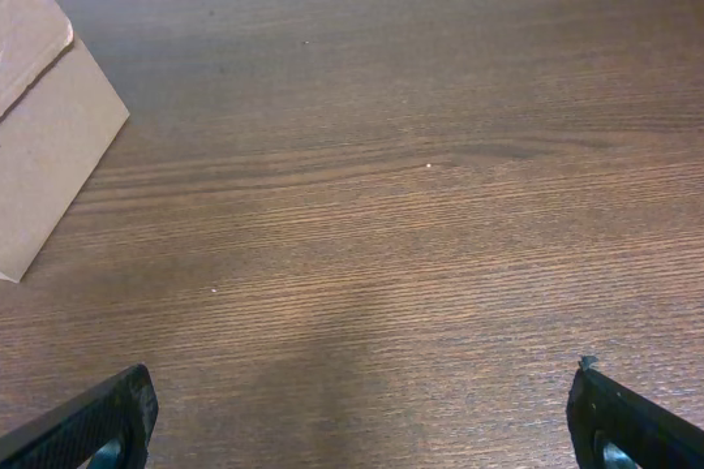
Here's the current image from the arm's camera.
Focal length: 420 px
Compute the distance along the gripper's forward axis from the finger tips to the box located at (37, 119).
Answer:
approximately 15.8 centimetres
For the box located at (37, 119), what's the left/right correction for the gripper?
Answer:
left by 17.7 centimetres
